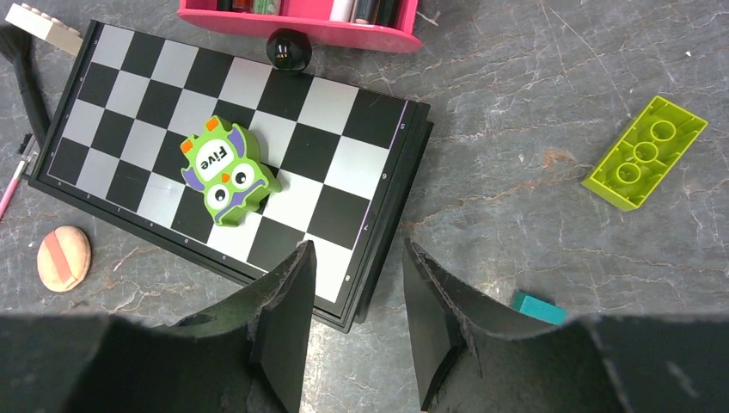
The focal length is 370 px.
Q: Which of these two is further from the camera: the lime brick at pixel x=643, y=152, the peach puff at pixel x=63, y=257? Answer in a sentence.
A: Of the lime brick at pixel x=643, y=152 and the peach puff at pixel x=63, y=257, the more remote from the camera is the peach puff.
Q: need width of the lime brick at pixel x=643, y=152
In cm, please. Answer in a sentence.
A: The real width of the lime brick at pixel x=643, y=152 is roughly 3.4 centimeters.
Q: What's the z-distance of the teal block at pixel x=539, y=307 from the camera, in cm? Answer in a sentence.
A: From the viewpoint of this photo, the teal block at pixel x=539, y=307 is 22.2 centimeters away.
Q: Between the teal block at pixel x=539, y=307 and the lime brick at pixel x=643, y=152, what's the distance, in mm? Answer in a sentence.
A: Going straight from the teal block at pixel x=539, y=307 to the lime brick at pixel x=643, y=152 covers 116 millimeters.
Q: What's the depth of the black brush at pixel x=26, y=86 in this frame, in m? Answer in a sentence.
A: The distance between the lens and the black brush at pixel x=26, y=86 is 0.380 meters.
